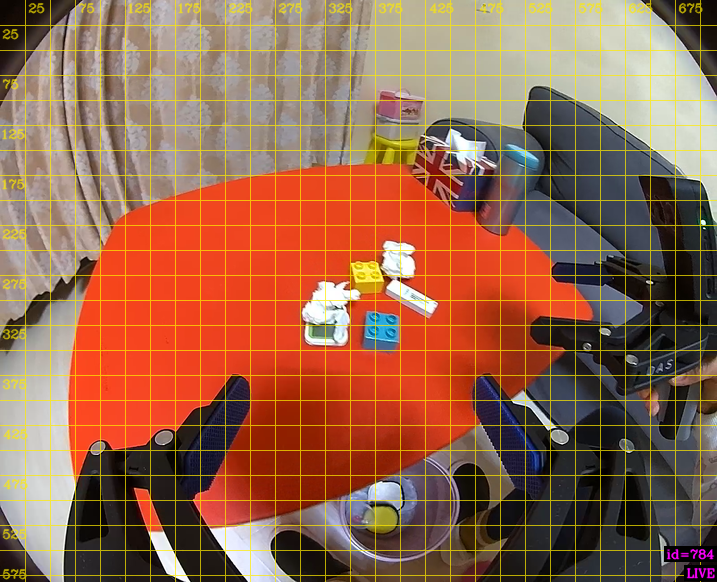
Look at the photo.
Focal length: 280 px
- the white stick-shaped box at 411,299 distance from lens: 30 centimetres
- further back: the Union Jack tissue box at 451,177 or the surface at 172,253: the Union Jack tissue box at 451,177
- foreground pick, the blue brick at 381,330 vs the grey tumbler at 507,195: the blue brick
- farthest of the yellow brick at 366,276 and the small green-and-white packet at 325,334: the yellow brick
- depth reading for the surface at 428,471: 44 centimetres
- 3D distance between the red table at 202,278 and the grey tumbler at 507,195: 47 centimetres
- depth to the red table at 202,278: 29 centimetres
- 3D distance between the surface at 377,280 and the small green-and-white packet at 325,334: 8 centimetres
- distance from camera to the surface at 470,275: 35 centimetres
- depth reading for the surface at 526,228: 56 centimetres
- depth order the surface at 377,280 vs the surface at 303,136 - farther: the surface at 303,136
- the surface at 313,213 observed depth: 40 centimetres
